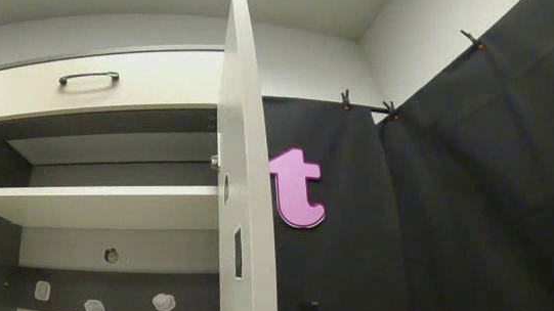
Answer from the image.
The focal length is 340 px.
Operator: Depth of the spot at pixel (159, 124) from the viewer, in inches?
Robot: Roughly 21.5 in.
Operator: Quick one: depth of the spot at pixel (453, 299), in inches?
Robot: Looks like 28.6 in.
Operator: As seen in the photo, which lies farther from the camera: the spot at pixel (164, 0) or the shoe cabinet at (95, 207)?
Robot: Looks like the spot at pixel (164, 0).
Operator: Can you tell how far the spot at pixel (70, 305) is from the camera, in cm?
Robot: That's 54.0 cm.
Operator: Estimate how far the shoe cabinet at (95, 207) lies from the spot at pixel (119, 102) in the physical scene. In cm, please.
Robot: Looks like 20.4 cm.
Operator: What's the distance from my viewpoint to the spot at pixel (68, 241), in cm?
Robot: I'd say 60.8 cm.
